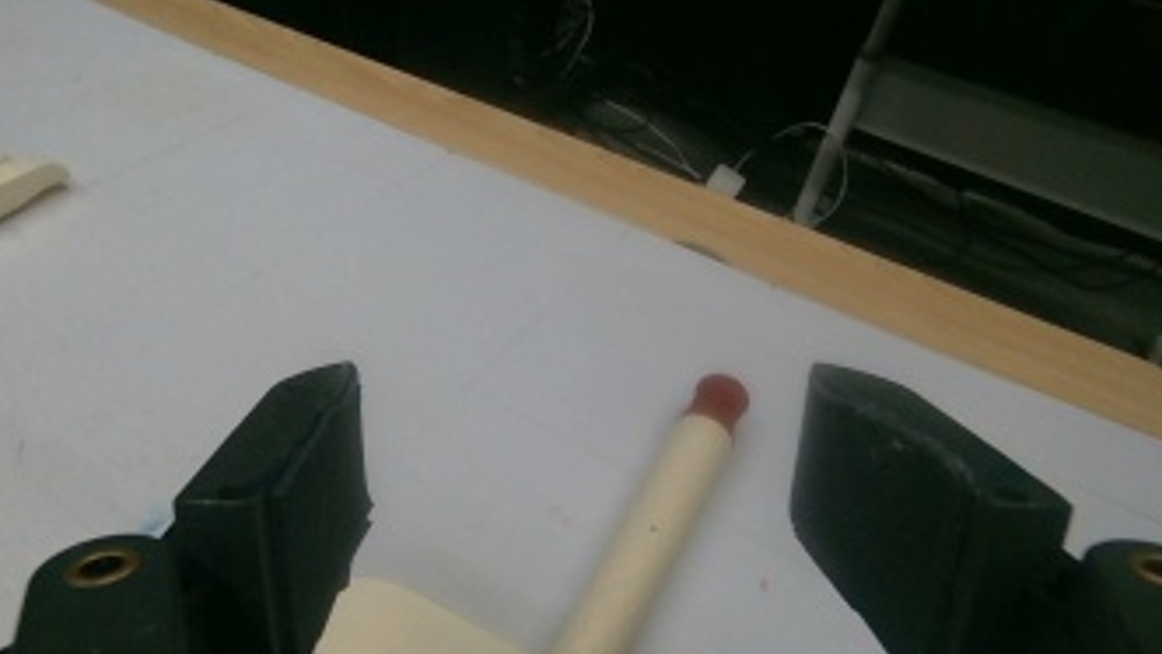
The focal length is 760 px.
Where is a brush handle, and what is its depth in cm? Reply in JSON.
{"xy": [596, 641], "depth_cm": 23.2}
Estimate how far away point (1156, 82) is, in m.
1.22
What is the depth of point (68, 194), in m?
0.38
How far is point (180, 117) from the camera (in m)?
0.45
